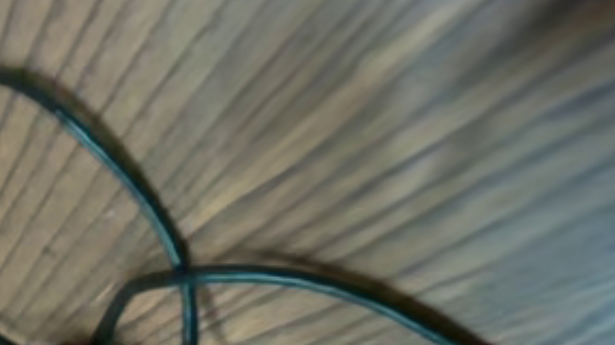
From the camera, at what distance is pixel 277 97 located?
16.4 centimetres

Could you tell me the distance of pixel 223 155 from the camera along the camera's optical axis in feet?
0.577

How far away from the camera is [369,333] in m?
0.182

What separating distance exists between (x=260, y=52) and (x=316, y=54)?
0.013m

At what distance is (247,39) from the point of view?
16.1cm

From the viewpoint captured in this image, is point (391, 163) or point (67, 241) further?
point (67, 241)

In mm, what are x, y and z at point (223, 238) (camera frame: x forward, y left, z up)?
(187, 23, -18)

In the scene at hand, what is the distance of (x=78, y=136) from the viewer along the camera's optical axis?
18.5cm

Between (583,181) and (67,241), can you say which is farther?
(67,241)

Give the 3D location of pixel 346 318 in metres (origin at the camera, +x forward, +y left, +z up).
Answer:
(0.183, -0.010, -0.038)

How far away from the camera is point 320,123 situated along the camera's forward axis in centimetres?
16.3

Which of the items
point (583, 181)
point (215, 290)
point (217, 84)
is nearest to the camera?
point (583, 181)

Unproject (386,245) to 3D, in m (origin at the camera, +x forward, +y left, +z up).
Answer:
(0.169, -0.019, -0.018)

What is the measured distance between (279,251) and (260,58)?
5.0 centimetres

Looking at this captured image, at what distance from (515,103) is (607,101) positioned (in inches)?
0.64

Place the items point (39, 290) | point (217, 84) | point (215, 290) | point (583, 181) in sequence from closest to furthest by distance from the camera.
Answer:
point (583, 181) → point (217, 84) → point (215, 290) → point (39, 290)

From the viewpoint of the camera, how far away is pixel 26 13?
7.08 inches

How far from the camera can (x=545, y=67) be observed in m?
0.142

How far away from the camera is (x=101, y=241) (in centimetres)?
20.4

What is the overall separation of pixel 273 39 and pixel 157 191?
5.6 centimetres

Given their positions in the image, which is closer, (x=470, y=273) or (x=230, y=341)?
(x=470, y=273)

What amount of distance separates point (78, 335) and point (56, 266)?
27mm
